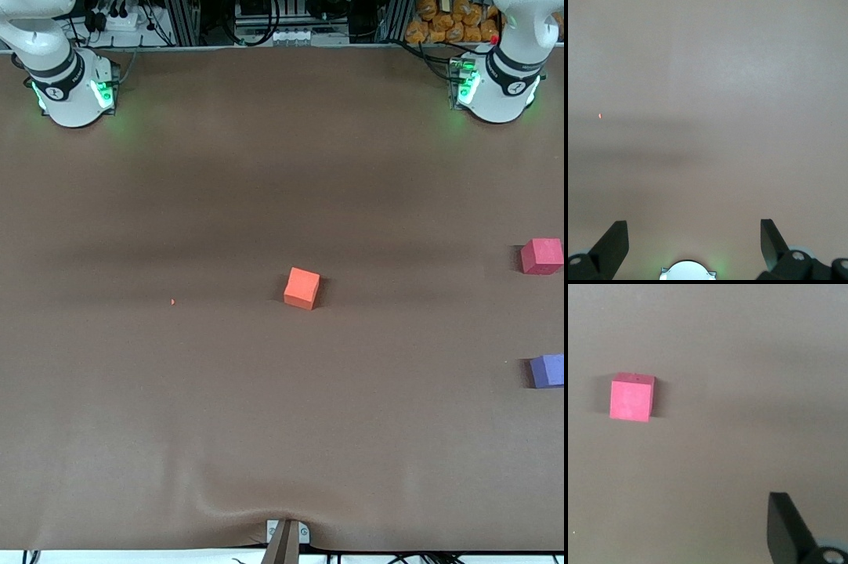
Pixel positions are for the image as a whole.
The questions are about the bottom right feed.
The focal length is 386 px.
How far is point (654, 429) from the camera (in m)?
0.65
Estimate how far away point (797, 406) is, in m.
0.64
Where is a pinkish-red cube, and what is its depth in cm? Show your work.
Position in the image: (630, 396)
Edge pixels: (609, 394), (653, 399)
Size in the image = √((653 − 609)² + (399 − 394)²) = 44 px
True size ≈ 6.6 cm
Depth = focal length × true size ÷ size in the image = 386 × 6.6 ÷ 44 = 57.9 cm
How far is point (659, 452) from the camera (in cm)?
66.2
